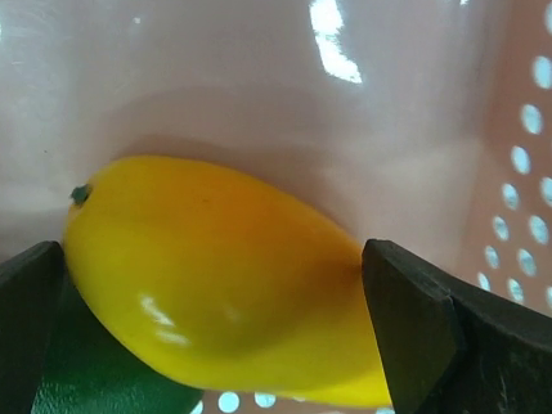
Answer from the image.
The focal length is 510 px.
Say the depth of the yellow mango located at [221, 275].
13 centimetres
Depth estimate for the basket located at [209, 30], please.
14 centimetres
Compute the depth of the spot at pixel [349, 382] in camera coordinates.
15 centimetres
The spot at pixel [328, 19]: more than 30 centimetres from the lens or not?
no
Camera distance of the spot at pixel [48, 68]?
14 centimetres
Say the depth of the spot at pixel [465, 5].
14 centimetres
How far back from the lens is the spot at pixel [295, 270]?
14 centimetres
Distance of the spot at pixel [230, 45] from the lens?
14 centimetres
